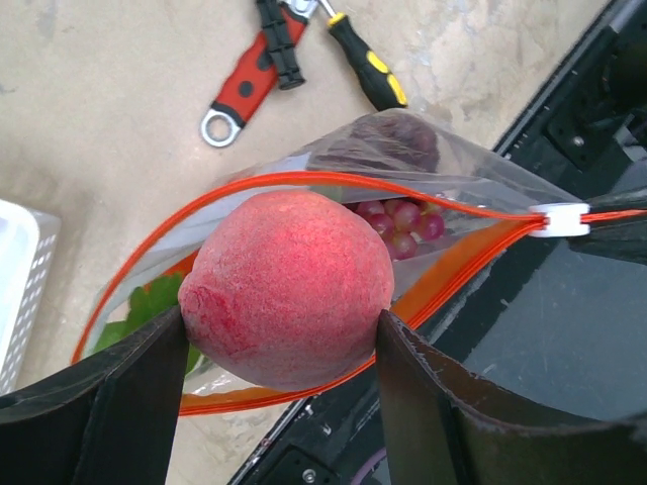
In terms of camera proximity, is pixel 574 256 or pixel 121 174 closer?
pixel 121 174

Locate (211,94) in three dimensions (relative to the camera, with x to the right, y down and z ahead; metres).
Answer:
(-0.097, -0.128, 0.373)

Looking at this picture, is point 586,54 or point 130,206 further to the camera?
point 586,54

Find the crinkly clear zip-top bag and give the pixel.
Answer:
(467, 182)

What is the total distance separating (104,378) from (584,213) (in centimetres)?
13.3

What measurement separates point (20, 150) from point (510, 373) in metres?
0.528

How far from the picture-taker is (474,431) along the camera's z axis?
0.205 ft

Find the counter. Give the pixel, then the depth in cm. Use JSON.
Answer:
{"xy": [73, 121], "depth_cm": 34.8}

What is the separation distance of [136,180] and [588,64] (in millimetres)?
462

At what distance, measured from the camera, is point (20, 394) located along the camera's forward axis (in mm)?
74

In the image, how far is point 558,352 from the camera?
0.506 m

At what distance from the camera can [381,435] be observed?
0.462m

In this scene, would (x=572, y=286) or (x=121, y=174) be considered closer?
(x=121, y=174)

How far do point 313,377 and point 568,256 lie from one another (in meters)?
0.446

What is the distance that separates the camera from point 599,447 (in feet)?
0.139

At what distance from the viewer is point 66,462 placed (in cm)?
6.6

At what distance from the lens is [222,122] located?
0.376 meters

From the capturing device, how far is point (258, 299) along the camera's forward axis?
125 mm

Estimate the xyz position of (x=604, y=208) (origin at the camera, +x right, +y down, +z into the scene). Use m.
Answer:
(0.083, -0.010, 0.131)
